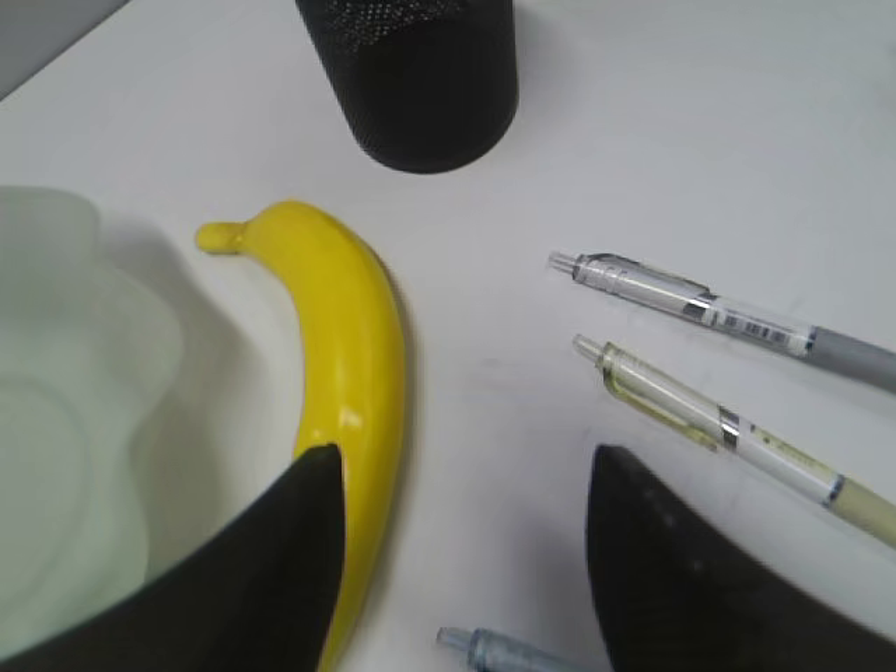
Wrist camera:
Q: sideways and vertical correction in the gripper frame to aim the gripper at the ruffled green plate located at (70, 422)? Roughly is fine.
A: Left 0.15 m and down 0.06 m
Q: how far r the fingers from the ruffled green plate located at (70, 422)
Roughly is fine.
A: About 0.21 m
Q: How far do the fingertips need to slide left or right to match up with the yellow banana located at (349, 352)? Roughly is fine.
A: Left 0.04 m
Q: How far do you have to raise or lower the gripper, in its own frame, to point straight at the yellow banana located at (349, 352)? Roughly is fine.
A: Down 0.02 m
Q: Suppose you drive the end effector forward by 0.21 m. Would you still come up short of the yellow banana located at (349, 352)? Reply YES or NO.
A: NO
